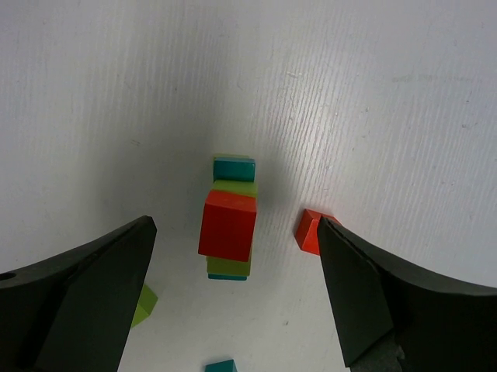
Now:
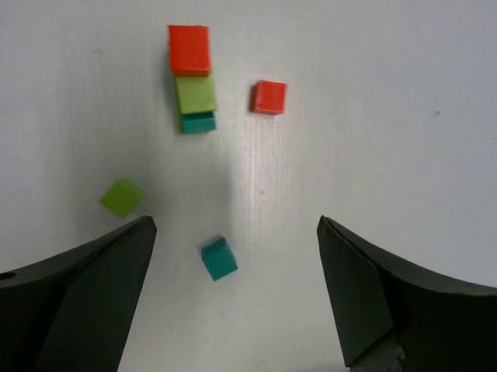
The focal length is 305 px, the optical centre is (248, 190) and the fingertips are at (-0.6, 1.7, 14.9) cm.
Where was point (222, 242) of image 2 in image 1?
[230, 362]
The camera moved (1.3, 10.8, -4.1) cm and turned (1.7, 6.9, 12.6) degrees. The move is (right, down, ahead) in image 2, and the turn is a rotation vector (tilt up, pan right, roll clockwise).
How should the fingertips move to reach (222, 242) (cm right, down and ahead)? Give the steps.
In image 1: (230, 362)
Lens distortion: small
With the camera's turn undone = (230, 362) rotated by (-1.7, -6.9, -12.6) degrees = (233, 379)
Disparity in y = 379 - 242 = 137 px
Pixels from centre = 379 - 190 = 189 px
Depth = (focal length · move down - pixels from centre · move ahead) / disparity = (305 · 10.8 - 189 · (-4.1)) / 137 = (3294 - (-774.9)) / 137 = 4068.9 / 137 = 29.7 cm
Right of the camera = (x - centre x) · depth / focal length = (222 - 248) · 29.7 / 305 = -2.5 cm
Down from the camera = (y - centre y) · depth / focal length = (242 - 190) · 29.7 / 305 = 5.1 cm
Offset = (right, down, depth) - fingertips = (-2.5, 5.1, 29.7) - (-0.6, 1.7, 14.9) = (-1.9, 3.4, 14.8) cm
Would the fingertips close on that exact spot? no
